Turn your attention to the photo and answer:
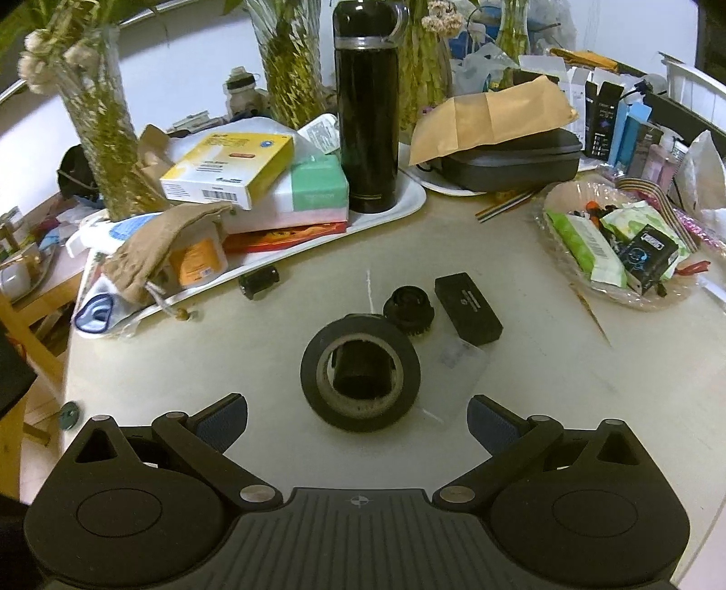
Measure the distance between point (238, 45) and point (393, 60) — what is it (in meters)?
0.69

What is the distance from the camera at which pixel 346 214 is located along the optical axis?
13.77 inches

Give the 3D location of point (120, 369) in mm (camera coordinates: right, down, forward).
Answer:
(-224, 51, 261)

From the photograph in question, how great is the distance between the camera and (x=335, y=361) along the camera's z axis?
0.743 ft

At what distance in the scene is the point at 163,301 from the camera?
26.2 cm

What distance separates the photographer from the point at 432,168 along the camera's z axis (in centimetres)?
42.0

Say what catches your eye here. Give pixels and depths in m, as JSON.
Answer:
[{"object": "small black cylinder", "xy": [260, 282], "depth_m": 0.303}, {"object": "tall black flask", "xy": [368, 114], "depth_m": 0.298}, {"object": "flat black case", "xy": [468, 309], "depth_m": 0.264}, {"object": "white tray", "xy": [409, 204], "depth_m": 0.370}, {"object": "black tape roll", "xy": [361, 372], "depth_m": 0.209}, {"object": "ribbed black knob", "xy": [409, 309], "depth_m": 0.263}]

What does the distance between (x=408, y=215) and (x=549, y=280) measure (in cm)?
17.6

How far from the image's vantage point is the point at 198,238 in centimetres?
27.4

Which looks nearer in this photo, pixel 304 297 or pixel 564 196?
pixel 304 297

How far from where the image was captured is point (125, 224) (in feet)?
1.11

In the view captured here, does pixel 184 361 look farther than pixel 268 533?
Yes

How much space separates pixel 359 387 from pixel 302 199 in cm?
20.5

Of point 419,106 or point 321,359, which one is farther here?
point 419,106

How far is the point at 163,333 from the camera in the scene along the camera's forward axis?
0.29m

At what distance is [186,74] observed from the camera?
0.64 m

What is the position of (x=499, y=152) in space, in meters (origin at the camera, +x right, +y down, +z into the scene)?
(0.161, -0.186, 0.333)

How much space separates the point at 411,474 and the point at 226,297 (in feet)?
0.76
